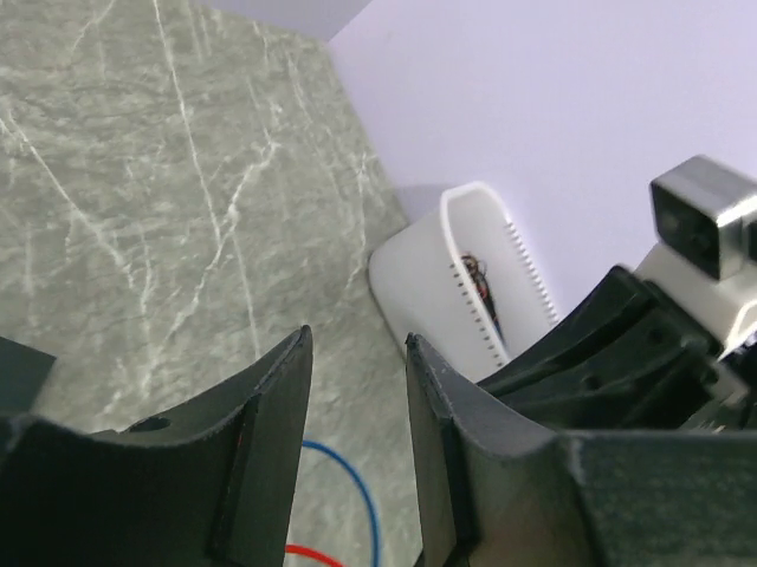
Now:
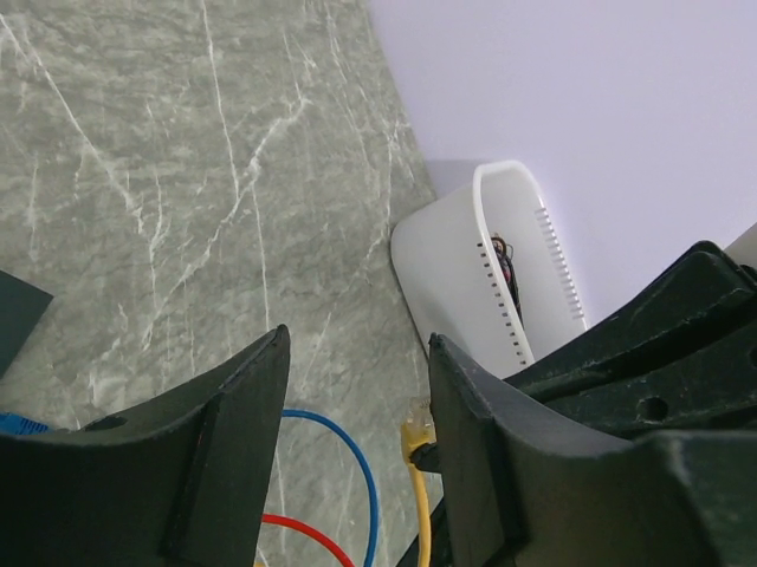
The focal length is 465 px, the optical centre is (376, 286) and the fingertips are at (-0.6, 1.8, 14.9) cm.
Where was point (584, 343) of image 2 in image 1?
[542, 345]
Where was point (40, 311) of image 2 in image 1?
[45, 372]
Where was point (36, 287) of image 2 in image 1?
[38, 350]
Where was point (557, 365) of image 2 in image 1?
[523, 364]
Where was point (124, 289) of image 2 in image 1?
[121, 343]
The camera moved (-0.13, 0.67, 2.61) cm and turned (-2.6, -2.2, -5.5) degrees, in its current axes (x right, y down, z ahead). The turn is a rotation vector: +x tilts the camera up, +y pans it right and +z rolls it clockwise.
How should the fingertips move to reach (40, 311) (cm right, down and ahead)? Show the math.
In image 1: (45, 372)
Lens distortion: small
Corrected for the turn = (45, 372) rotated by (2.6, 2.2, 5.5) degrees = (68, 318)
Shift in x = 68 - 40 = 28 px
Pixels from centre = 68 - 376 = -308 px
Depth = (focal length * move right - pixels from centre * move ahead) / shift = (465 * (-0.13) - (-308) * 2.61) / 28 = (-60.45 - (-803.88)) / 28 = 743.43 / 28 = 26.6 cm
Right of the camera: about -19.5 cm
Down from the camera: about 1.4 cm
Offset = (right, down, depth) - fingertips = (-19.5, 1.4, 26.6) - (-0.6, 1.8, 14.9) = (-18.9, -0.4, 11.7) cm
Would closing now pinch that exact spot? no
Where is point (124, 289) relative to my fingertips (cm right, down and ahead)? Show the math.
In image 1: (121, 343)
Lens distortion: small
Corrected for the turn = (121, 343) rotated by (2.6, 2.2, 5.5) degrees = (141, 298)
Shift in x = 141 - 124 = 17 px
Pixels from centre = 141 - 376 = -235 px
Depth = (focal length * move right - pixels from centre * move ahead) / shift = (465 * (-0.13) - (-235) * 2.61) / 17 = (-60.45 - (-613.35)) / 17 = 552.9 / 17 = 32.5 cm
Right of the camera: about -17.8 cm
Down from the camera: about 0.2 cm
Offset = (right, down, depth) - fingertips = (-17.8, 0.2, 32.5) - (-0.6, 1.8, 14.9) = (-17.2, -1.6, 17.6) cm
Would closing now pinch that exact spot? no
